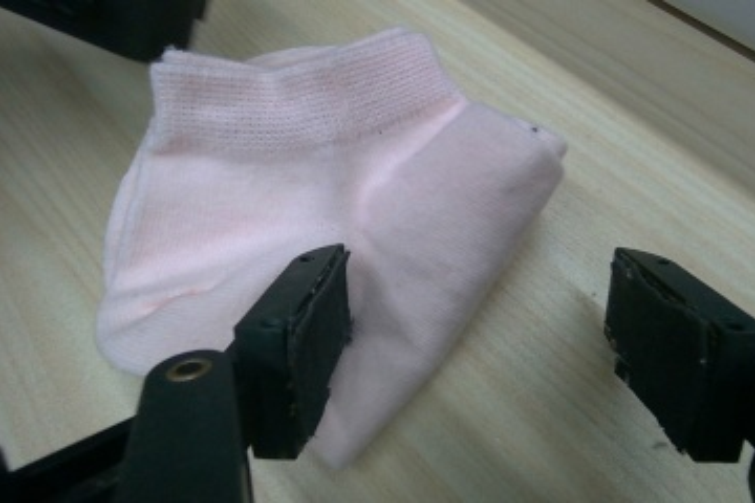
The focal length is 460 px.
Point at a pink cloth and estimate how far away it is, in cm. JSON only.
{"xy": [317, 147], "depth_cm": 9.6}
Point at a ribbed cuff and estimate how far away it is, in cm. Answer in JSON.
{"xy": [244, 107], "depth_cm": 9.8}
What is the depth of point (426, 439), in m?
0.101
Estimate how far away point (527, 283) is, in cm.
11.5
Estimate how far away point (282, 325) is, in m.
0.061
